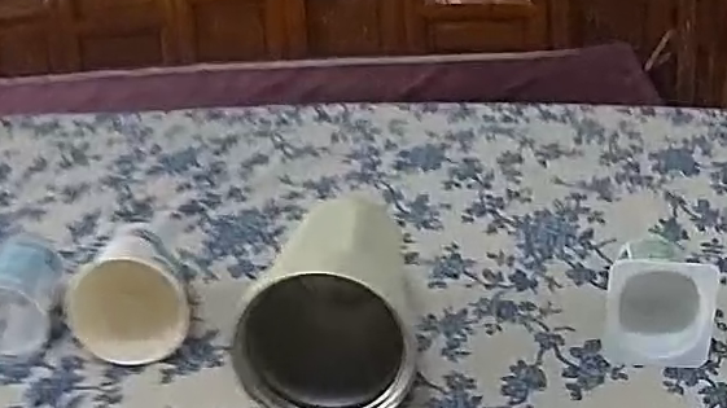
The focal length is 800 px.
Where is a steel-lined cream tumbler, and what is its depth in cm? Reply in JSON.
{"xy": [331, 325], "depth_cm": 41.9}
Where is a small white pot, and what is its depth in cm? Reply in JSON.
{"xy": [661, 312], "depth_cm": 41.7}
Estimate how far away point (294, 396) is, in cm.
41.5
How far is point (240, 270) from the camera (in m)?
0.56
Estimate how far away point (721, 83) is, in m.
0.88
